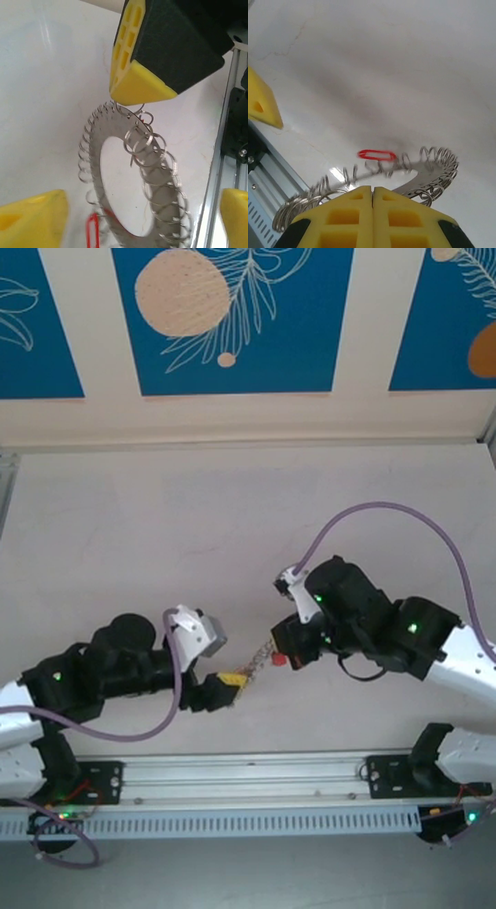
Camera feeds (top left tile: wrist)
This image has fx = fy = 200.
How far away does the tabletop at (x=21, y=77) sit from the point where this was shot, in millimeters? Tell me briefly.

The tabletop at (x=21, y=77) sits about 429 millimeters away.

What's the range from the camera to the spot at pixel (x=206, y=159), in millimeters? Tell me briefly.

341 millimeters.

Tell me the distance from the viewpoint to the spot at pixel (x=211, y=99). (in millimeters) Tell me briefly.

437 millimeters, roughly.

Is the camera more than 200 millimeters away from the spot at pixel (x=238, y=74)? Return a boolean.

true

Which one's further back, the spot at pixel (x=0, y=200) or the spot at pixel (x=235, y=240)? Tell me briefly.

The spot at pixel (x=0, y=200) is deeper.

